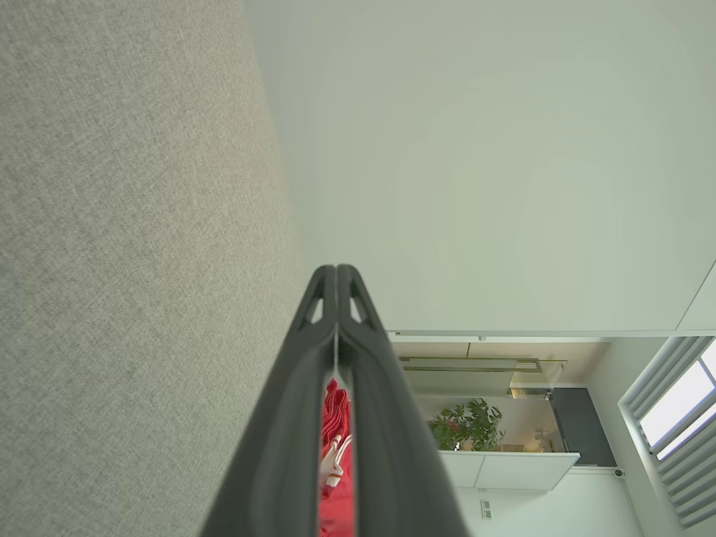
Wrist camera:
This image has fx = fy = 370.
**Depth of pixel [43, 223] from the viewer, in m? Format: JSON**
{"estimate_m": 0.117}

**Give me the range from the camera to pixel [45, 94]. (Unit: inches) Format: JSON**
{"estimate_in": 4.5}

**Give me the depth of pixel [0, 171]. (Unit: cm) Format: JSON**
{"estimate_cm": 10.2}

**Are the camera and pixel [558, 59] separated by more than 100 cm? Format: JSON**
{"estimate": false}

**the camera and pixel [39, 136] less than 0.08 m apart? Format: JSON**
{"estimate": false}

